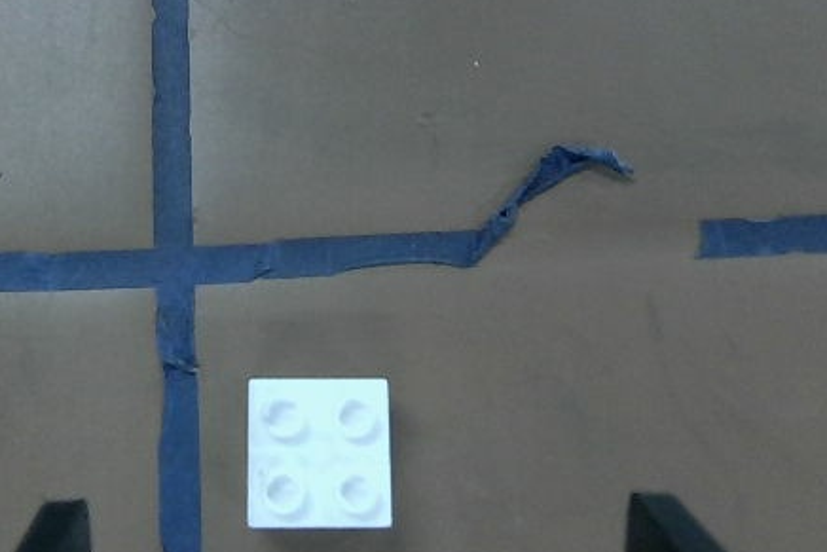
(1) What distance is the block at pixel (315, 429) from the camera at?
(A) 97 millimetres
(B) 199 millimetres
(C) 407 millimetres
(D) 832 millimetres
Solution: B
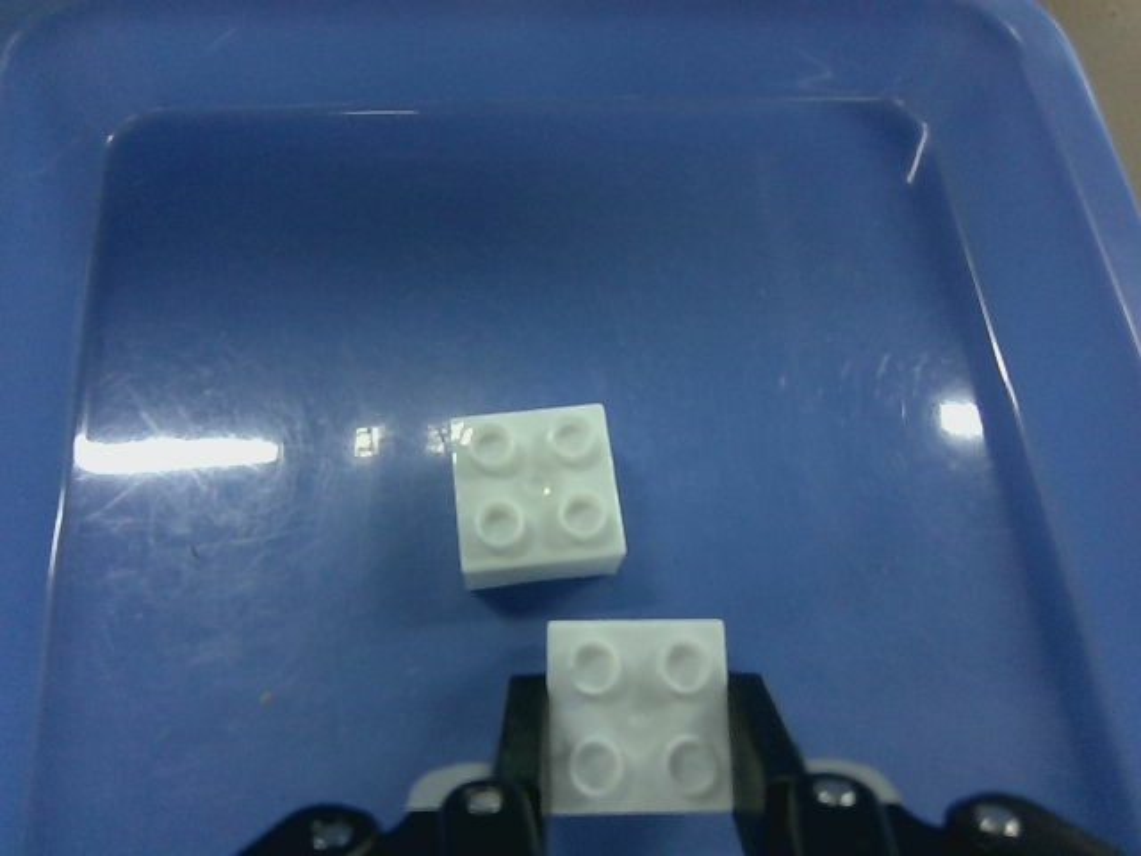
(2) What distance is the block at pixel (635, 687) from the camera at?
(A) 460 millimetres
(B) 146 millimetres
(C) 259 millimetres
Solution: B
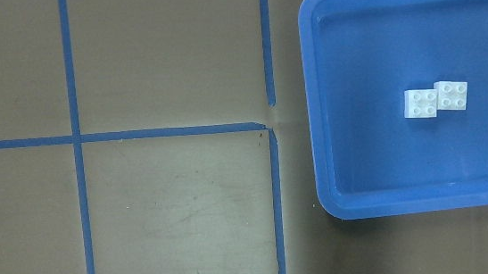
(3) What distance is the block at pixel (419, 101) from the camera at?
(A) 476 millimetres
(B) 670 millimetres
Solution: A
